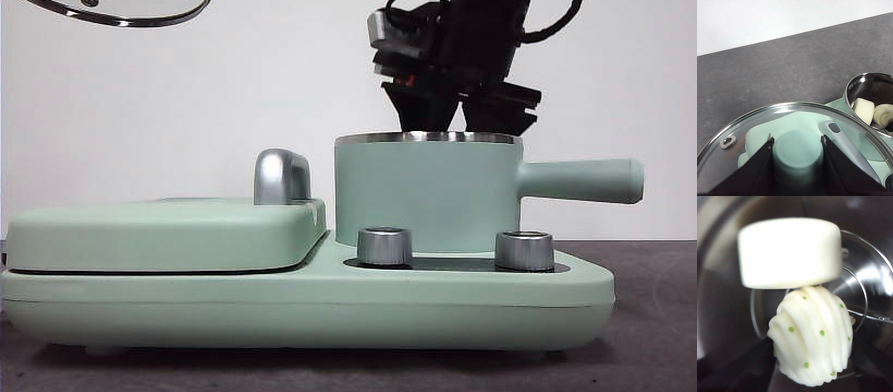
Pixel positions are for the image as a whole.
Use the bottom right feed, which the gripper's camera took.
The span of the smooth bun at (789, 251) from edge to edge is 36 millimetres.
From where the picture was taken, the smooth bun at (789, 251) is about 93 millimetres away.
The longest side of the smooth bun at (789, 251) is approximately 60 millimetres.
